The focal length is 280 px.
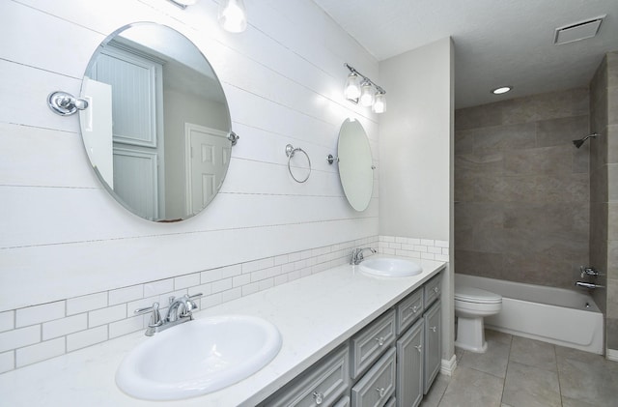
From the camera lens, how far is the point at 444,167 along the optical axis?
6.96 feet

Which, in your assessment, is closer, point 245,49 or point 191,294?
point 191,294

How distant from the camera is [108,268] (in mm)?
903

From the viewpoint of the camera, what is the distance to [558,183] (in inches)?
120

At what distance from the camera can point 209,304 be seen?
3.85 ft

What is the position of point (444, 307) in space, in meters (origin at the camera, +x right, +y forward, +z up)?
(1.01, 2.12, -0.78)

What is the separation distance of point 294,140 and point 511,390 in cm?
223

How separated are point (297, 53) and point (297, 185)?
0.76 metres

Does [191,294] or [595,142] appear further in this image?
[595,142]

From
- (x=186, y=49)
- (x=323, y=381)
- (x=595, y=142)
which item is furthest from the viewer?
(x=595, y=142)

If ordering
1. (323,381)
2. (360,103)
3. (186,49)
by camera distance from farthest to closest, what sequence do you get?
(360,103) → (186,49) → (323,381)

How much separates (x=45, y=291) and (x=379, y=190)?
7.11 ft

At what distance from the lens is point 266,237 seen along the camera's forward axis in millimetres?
1446

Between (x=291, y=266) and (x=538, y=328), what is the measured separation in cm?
261

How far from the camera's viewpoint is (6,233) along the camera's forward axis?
731 mm

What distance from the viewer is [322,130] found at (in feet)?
6.03

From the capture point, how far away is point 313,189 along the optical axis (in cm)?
175

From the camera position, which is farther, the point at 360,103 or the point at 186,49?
the point at 360,103

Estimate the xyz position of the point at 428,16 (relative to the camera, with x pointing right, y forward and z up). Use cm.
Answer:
(79, 188, 123)

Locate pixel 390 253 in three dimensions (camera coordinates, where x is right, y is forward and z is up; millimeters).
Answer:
(686, 2391, -422)

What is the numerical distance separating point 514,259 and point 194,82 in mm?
3760

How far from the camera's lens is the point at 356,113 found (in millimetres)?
2193

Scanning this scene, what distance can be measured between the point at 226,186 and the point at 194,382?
2.56 feet
